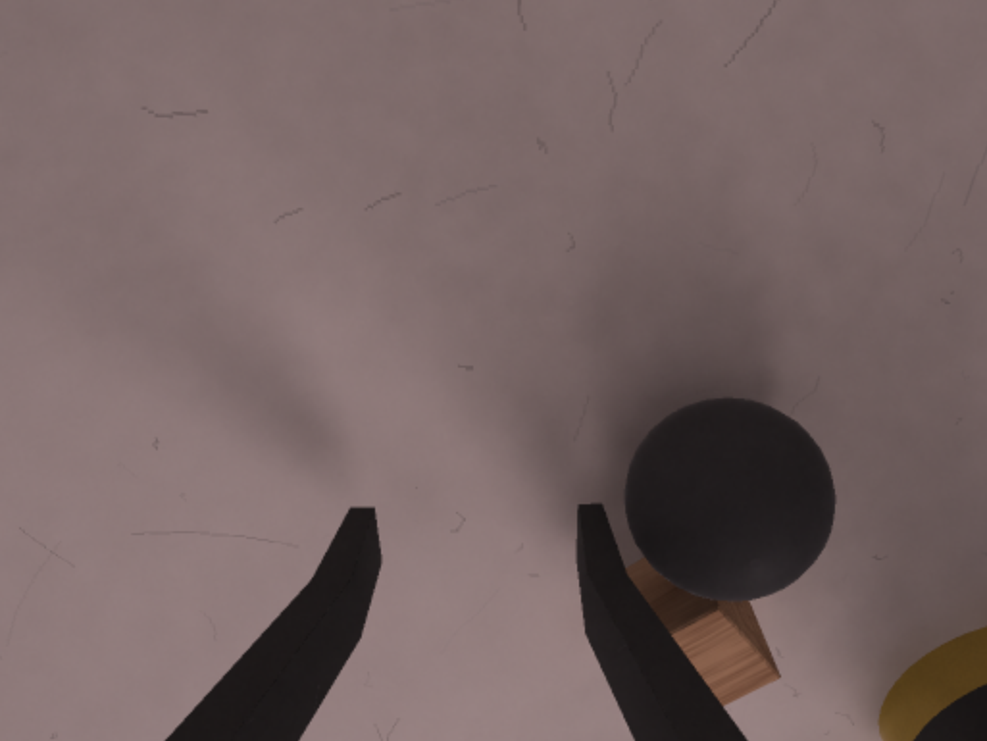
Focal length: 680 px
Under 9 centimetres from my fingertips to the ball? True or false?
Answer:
True
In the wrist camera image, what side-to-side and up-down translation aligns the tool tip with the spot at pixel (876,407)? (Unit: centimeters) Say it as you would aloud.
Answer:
Right by nine centimetres, up by two centimetres
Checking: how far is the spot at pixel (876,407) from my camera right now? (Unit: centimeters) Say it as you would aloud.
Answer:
Fifteen centimetres
